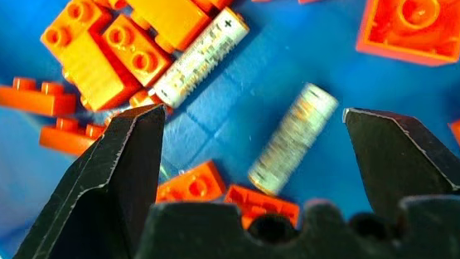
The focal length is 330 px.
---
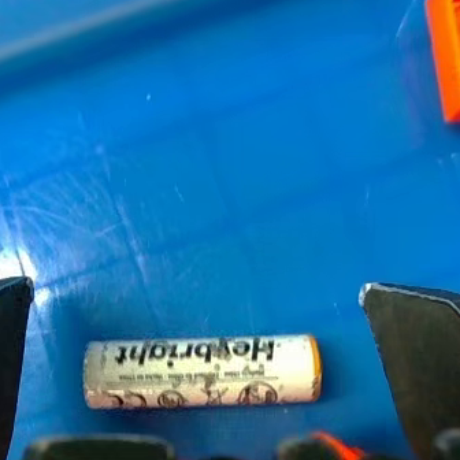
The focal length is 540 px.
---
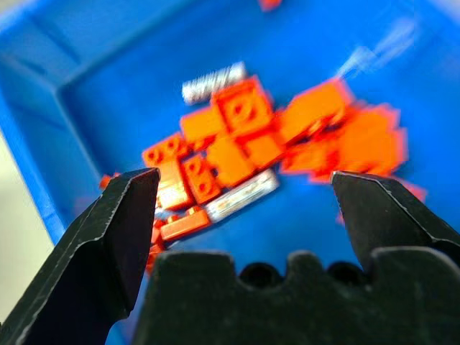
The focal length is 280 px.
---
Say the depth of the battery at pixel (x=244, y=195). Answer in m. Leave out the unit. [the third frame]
0.173
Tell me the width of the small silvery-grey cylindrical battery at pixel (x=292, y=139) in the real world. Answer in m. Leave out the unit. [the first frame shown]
0.015
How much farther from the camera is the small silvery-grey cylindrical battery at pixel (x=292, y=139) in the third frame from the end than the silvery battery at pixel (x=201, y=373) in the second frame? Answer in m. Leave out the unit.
0.031
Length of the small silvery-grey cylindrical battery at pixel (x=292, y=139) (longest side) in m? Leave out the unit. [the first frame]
0.048
